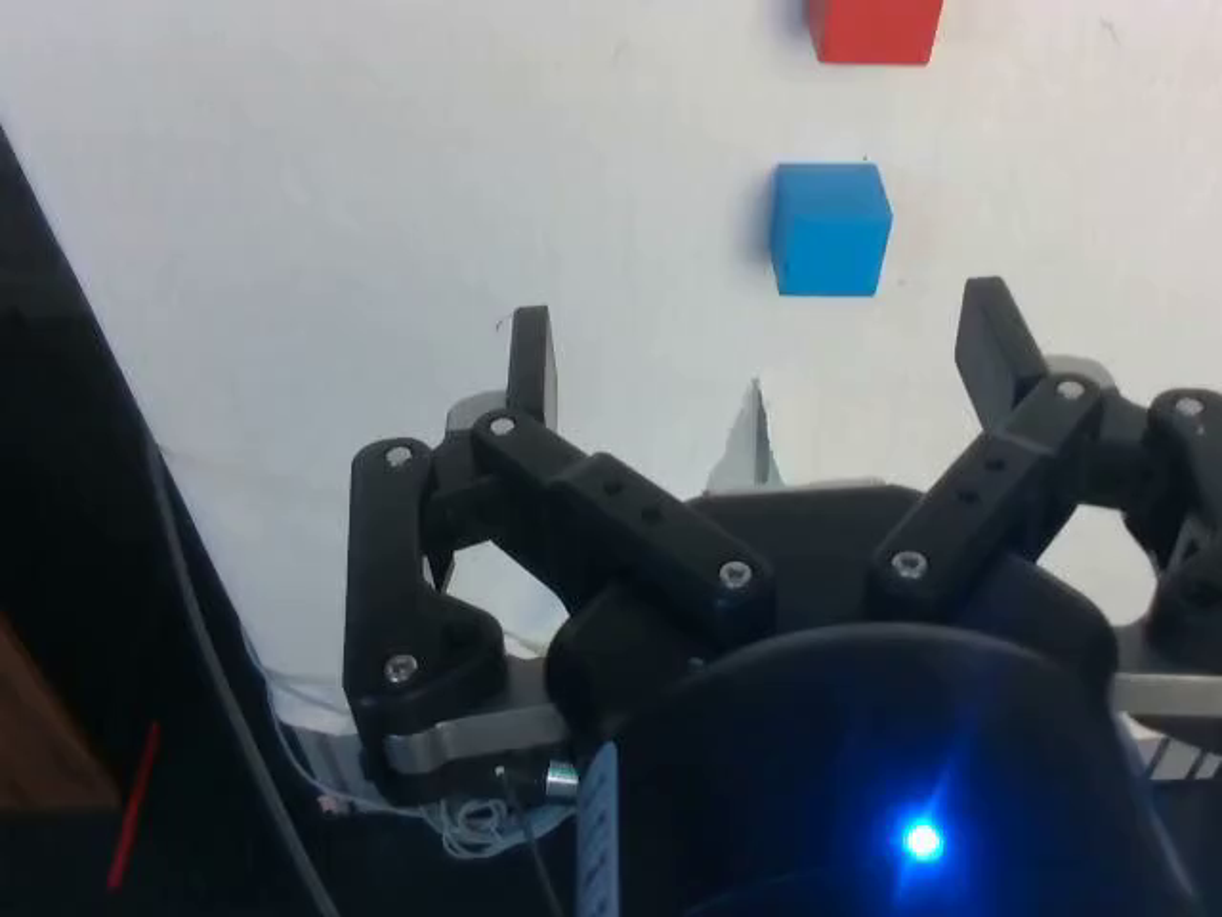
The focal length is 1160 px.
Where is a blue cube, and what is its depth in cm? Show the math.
Location: (831, 226)
Opposite edges: (829, 163), (829, 297)
Size in the image = 297 - 163 = 134 px
Real size ≈ 6.8 cm
Distance from the camera = focal length * real size / size in the image = 1160 * 6.8 / 134 = 58.9 cm
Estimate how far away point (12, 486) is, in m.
1.23
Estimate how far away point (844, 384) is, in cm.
70.1
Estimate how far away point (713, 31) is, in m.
0.54
